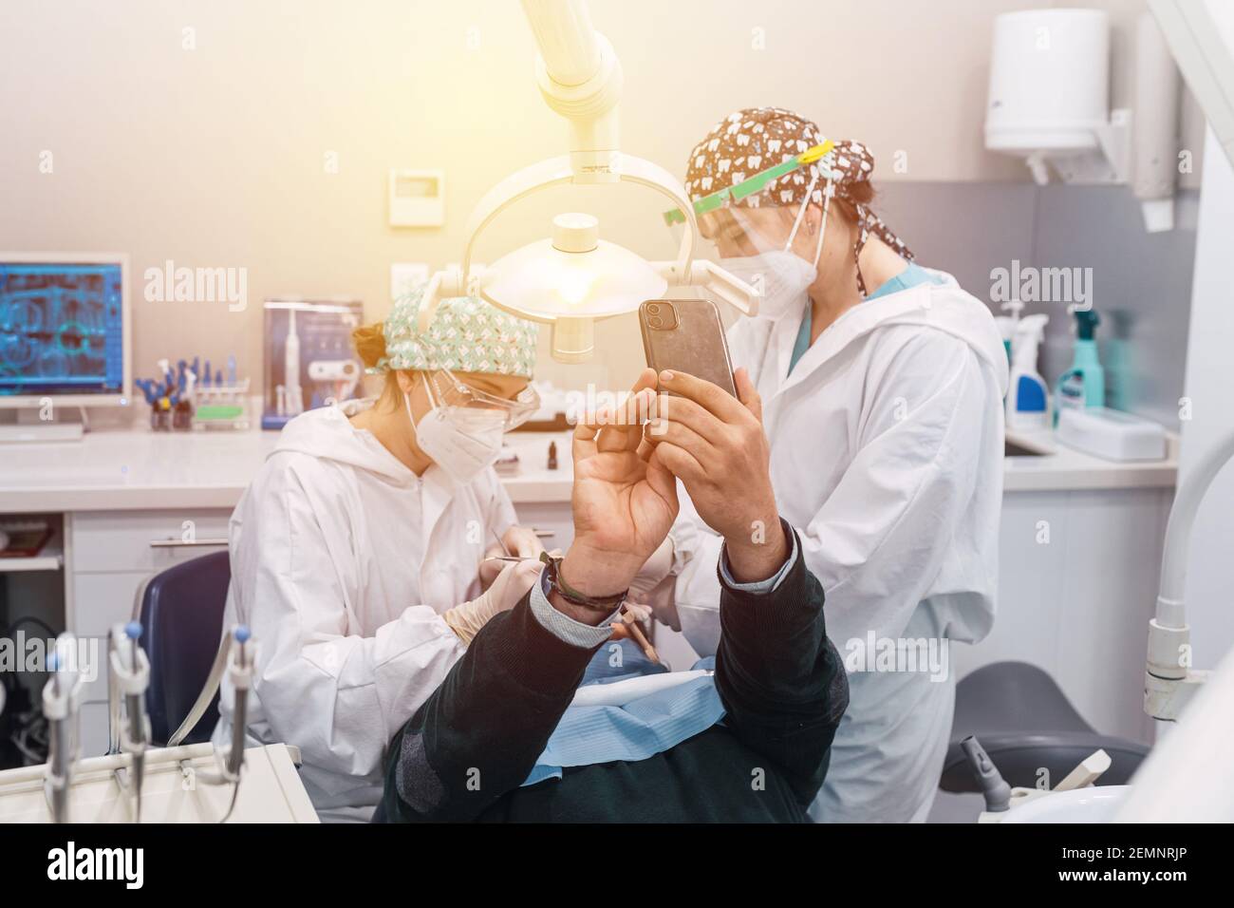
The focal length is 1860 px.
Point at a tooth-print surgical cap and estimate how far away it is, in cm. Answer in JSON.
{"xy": [774, 147], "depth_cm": 234.2}
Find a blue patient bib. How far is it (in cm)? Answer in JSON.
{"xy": [629, 717], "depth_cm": 212.5}
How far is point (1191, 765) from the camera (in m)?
1.287
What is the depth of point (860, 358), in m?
2.457
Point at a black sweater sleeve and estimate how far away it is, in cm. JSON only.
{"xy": [782, 674], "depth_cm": 204.0}
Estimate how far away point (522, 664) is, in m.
1.890
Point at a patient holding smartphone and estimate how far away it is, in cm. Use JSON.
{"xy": [657, 714], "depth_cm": 214.1}
